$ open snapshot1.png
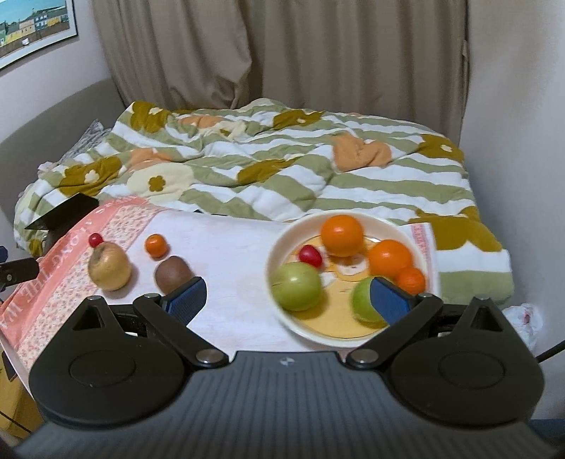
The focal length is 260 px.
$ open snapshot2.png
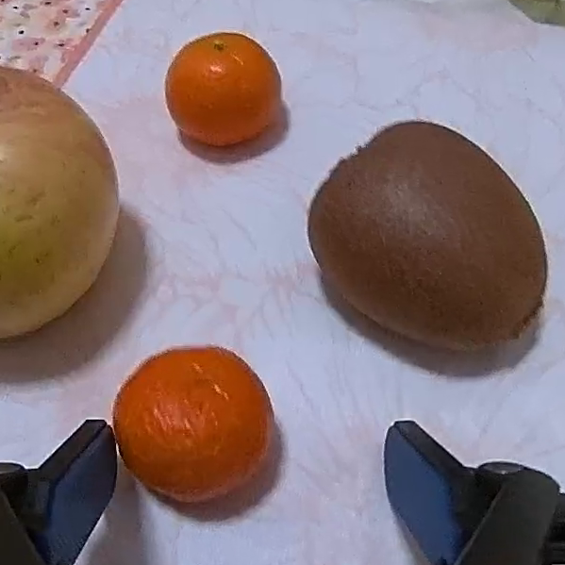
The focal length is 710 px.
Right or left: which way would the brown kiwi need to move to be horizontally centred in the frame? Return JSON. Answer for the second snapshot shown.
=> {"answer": "left"}
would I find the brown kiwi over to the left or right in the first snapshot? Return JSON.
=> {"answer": "left"}
